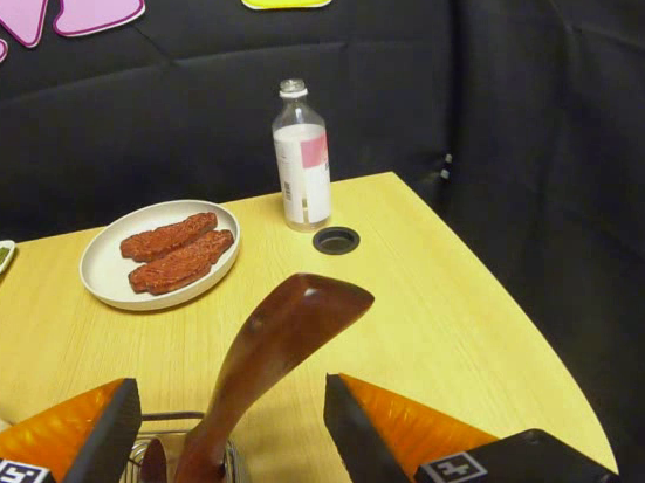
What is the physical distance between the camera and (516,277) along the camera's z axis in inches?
28.68

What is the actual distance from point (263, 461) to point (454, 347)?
18.1 centimetres

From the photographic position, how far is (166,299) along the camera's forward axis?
341mm

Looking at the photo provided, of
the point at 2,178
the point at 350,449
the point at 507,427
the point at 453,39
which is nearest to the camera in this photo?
the point at 350,449

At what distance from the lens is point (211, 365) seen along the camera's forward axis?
0.292 m

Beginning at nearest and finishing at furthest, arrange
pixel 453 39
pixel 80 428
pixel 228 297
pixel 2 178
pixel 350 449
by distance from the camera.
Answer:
pixel 80 428 → pixel 350 449 → pixel 228 297 → pixel 2 178 → pixel 453 39

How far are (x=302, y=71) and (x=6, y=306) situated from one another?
0.613m

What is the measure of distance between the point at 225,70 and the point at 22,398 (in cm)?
58.2

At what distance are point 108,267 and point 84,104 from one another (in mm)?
313

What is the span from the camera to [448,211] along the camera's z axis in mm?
858

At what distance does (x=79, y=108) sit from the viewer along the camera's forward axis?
465 millimetres

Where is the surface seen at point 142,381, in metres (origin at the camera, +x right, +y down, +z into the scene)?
(-0.145, 0.140, 0.273)

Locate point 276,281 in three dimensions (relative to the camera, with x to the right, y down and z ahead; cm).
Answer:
(-4.6, 4.6, 38.2)

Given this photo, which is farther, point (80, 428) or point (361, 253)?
point (361, 253)

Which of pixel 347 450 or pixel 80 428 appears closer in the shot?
pixel 80 428

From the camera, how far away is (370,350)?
302 millimetres

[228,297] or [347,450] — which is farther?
[228,297]

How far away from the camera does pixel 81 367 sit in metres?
0.278

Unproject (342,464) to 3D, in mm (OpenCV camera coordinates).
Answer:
(25, 171, 214)

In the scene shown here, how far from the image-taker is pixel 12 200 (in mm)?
497

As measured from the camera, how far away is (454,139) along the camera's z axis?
2.504 ft

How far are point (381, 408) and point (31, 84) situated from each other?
25.58 inches

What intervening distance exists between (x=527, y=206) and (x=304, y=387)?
602 mm
